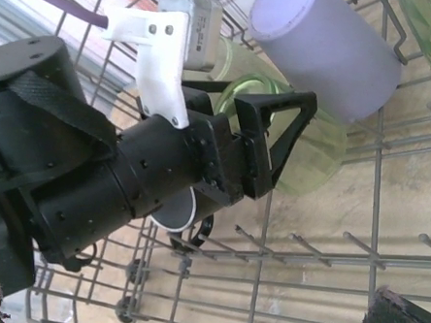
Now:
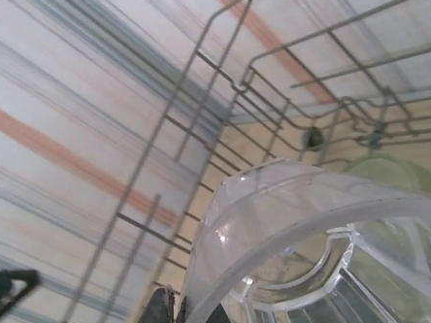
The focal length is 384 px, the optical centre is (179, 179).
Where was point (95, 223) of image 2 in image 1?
hidden
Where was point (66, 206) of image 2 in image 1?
out of view
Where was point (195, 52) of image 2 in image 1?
[66, 11]
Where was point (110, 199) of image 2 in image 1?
hidden
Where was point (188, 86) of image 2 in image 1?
[73, 54]
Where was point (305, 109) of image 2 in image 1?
hidden
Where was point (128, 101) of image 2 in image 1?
hidden
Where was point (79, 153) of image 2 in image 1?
out of view
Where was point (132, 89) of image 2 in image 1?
hidden
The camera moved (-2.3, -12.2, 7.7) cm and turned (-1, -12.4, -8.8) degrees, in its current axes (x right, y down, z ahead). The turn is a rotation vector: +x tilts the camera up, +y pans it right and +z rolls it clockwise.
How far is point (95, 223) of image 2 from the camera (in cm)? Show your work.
In image 1: hidden, so can't triangulate
Estimated depth ≈ 77.7 cm
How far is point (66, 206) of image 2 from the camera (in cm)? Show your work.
In image 1: out of view, so can't triangulate
Estimated depth ≈ 74.8 cm
